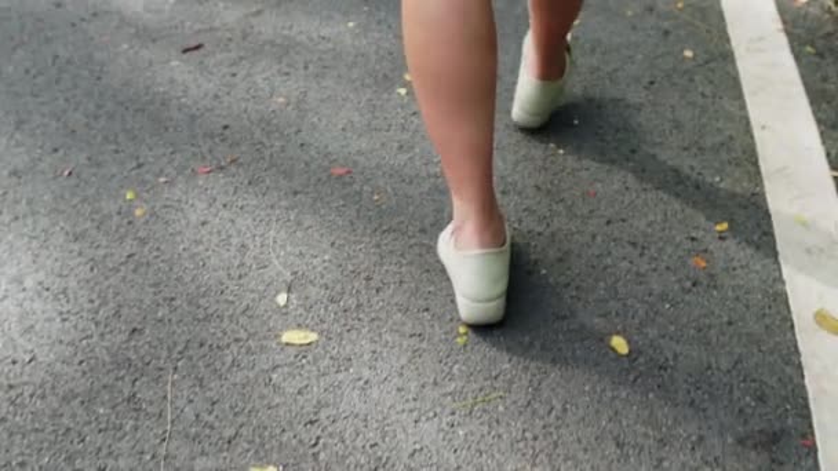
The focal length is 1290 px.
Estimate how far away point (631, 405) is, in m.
1.585
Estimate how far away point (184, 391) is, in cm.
159.0
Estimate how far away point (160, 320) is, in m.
1.681
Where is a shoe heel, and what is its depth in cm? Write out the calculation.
Location: (481, 310)
Edge pixels: (458, 310), (505, 310)
Apparent size = 505 - 458 = 47 px
Physical size: about 6.0 cm
Depth = focal length * physical size / apparent size = 1290 * 6.0 / 47 = 164.7 cm
